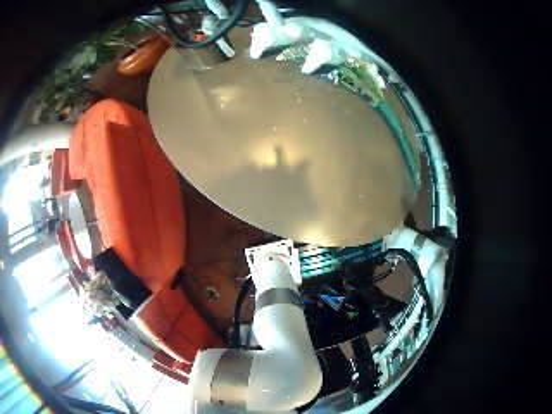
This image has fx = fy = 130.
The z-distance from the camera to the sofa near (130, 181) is 21.6 inches.
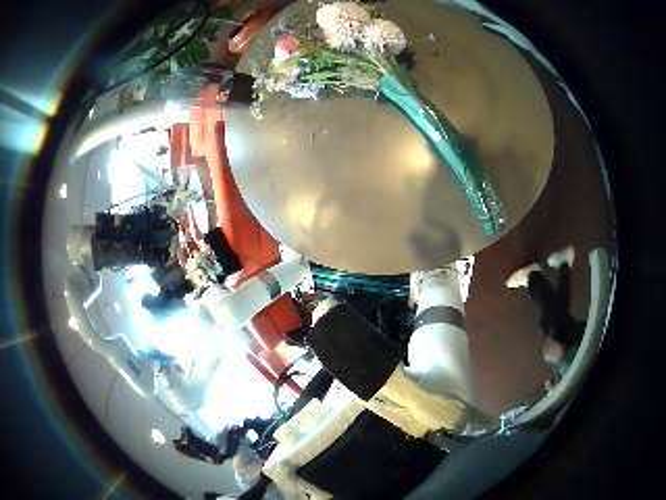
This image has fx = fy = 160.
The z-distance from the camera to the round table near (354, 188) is 11.1 inches.
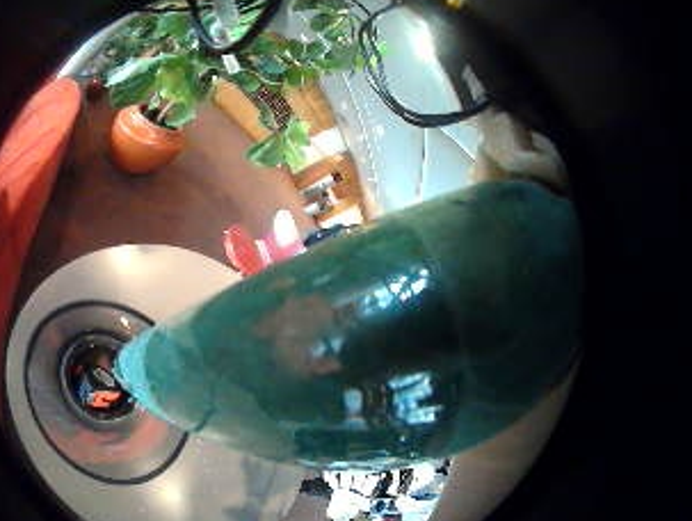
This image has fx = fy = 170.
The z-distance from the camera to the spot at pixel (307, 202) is 268.7 inches.
